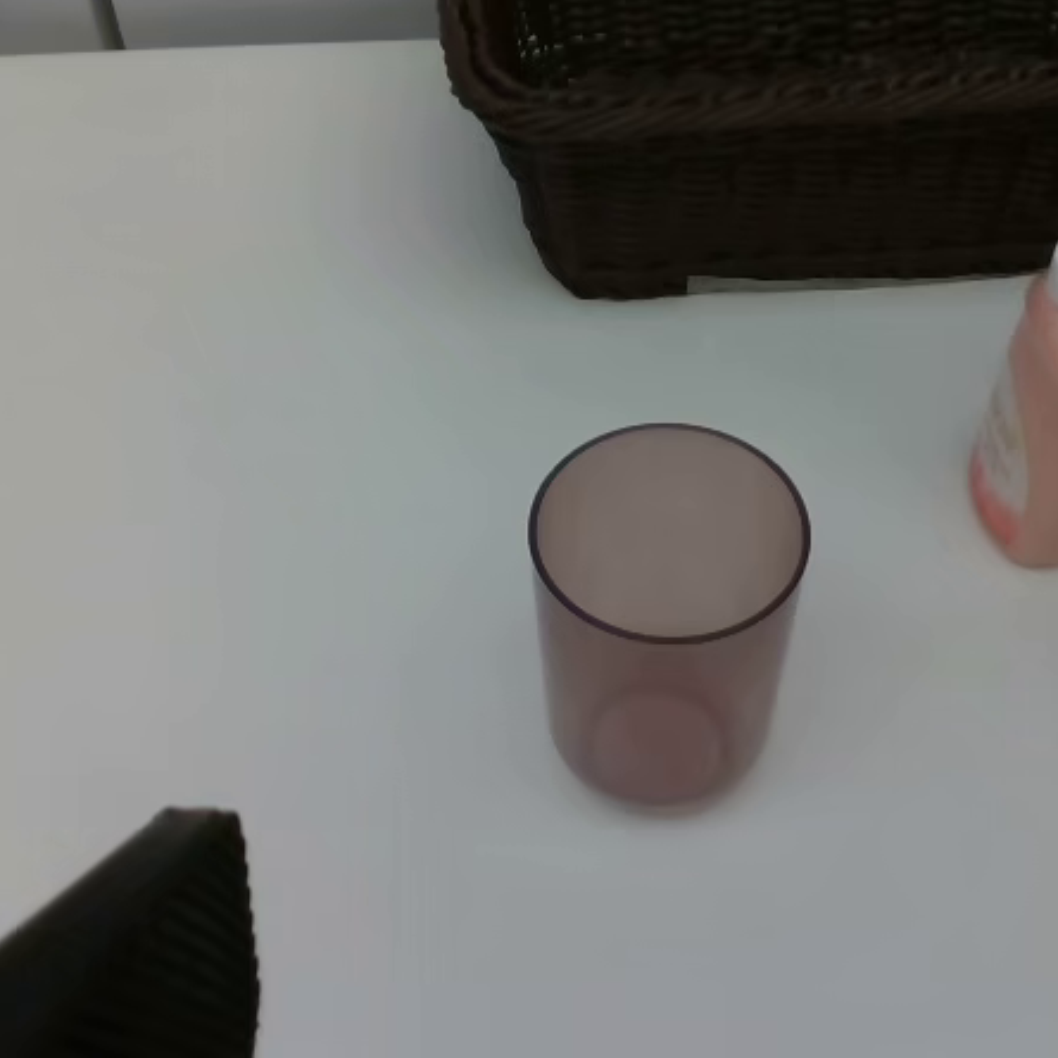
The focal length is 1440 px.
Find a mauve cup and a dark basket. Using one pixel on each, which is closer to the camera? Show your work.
Mauve cup: at (669, 533), depth ~ 40.0 cm
Dark basket: at (712, 96), depth ~ 46.8 cm
Compare the depths: 40.0 < 46.8
Answer: mauve cup
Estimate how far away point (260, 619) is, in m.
0.452
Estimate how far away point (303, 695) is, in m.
0.435
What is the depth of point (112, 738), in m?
0.424
